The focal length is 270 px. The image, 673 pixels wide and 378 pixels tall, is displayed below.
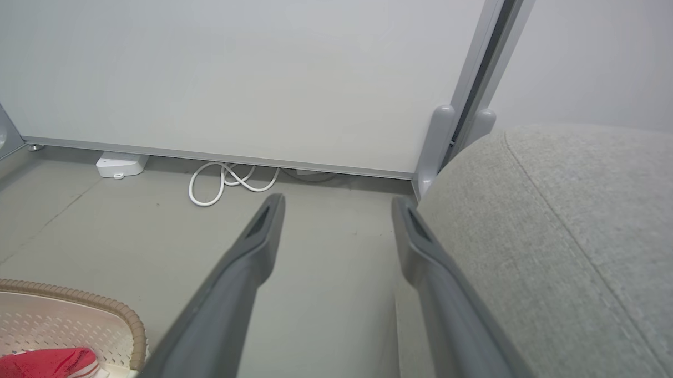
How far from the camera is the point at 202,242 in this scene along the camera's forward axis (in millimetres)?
521

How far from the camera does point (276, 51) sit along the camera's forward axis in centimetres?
46.5

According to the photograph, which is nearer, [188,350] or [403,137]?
[188,350]

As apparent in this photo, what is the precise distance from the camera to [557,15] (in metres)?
0.404

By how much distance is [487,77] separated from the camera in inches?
18.76

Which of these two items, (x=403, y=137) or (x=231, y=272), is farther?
(x=403, y=137)

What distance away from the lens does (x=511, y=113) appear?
20.21 inches

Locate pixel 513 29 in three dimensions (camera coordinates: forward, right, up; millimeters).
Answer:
(423, 287, 259)

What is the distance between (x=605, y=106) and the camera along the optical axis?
1.600ft

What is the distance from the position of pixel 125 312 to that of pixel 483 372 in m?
0.325

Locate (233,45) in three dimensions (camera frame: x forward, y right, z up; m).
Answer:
(0.462, -0.176, 0.247)

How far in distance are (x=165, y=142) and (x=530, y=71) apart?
2.423 ft

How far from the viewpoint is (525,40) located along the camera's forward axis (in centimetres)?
43.1

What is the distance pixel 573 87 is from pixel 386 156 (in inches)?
14.32

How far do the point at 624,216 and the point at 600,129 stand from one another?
125 mm

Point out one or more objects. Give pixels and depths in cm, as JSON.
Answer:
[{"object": "seat", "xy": [569, 240], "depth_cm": 13.4}]

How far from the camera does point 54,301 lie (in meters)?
0.267

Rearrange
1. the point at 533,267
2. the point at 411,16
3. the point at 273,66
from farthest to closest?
the point at 273,66
the point at 411,16
the point at 533,267
